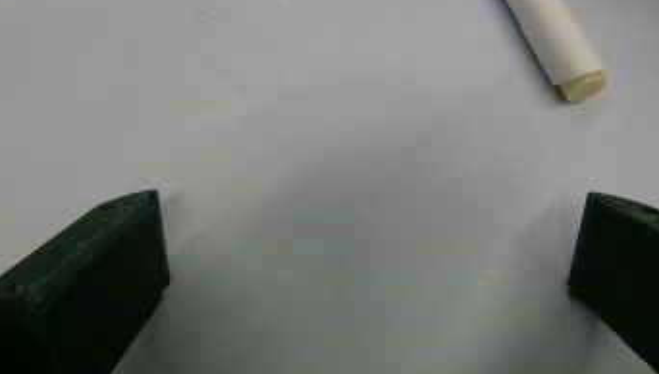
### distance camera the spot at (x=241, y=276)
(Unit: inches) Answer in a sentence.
From the viewpoint of this photo, the spot at (x=241, y=276) is 3.9 in away.

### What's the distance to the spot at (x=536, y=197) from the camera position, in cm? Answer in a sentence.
The distance between the lens and the spot at (x=536, y=197) is 10.7 cm.

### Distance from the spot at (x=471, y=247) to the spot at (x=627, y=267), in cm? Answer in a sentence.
The actual distance between the spot at (x=627, y=267) and the spot at (x=471, y=247) is close to 3.5 cm.

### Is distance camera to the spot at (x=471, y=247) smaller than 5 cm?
nope

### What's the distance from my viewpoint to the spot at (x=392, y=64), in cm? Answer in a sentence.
The depth of the spot at (x=392, y=64) is 12.5 cm.

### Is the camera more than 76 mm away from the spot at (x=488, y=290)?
yep

